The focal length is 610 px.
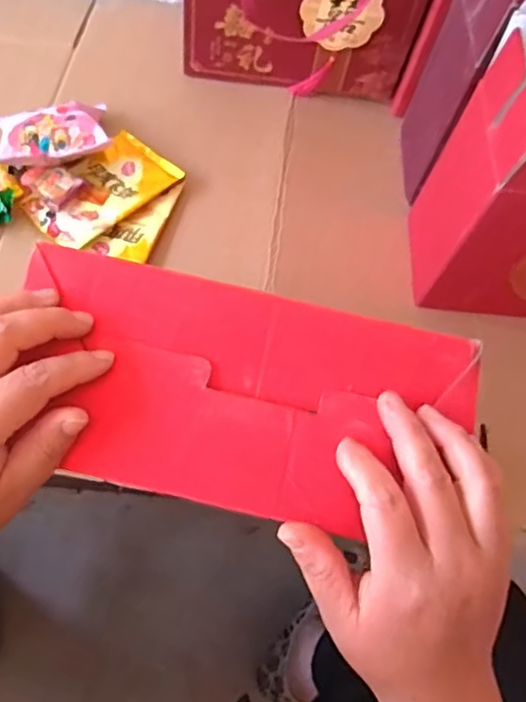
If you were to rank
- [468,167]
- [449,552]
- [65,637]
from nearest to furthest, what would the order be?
[449,552] < [468,167] < [65,637]

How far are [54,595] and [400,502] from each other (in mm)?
793

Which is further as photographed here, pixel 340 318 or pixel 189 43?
pixel 189 43

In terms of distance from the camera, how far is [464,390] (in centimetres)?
35.2

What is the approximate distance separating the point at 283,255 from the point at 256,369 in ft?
1.06

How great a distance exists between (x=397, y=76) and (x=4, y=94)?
18.50 inches

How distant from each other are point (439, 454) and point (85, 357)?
18.8cm

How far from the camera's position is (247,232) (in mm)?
654

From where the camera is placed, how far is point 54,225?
2.041 feet

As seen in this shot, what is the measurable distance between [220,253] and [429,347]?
33.2cm

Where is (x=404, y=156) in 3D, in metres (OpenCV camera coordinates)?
(0.165, -0.228, 0.723)

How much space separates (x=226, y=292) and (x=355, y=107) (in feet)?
1.69

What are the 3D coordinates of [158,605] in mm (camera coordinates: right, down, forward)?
(-164, 396, 956)

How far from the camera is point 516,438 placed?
2.028 ft

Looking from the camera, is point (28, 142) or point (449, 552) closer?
point (449, 552)

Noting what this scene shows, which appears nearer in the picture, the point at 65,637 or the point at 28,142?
the point at 28,142

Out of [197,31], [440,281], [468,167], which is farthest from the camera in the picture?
[197,31]

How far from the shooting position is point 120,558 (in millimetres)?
967

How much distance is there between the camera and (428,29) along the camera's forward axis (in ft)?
2.21

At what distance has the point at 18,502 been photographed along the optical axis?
30.5 centimetres

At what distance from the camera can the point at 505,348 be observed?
2.150 ft

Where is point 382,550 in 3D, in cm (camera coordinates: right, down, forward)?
(5.6, 9.5, 30.0)

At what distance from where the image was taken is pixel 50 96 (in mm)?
710
